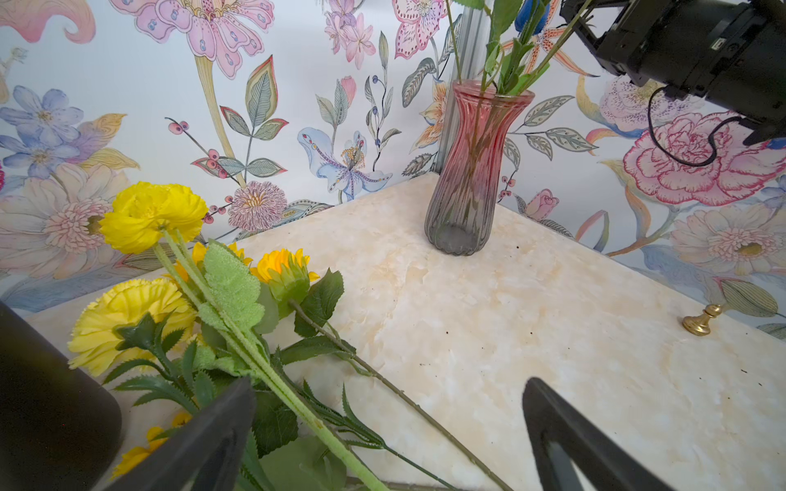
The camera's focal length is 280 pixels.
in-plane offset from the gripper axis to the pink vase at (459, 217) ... 0.099 metres right, 0.062 metres down
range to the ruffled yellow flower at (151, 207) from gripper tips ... 0.237 metres
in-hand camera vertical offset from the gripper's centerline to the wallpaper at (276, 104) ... 0.071 metres up
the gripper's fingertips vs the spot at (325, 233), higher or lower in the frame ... lower
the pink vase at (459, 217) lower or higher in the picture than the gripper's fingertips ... higher
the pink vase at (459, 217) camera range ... 0.389 metres
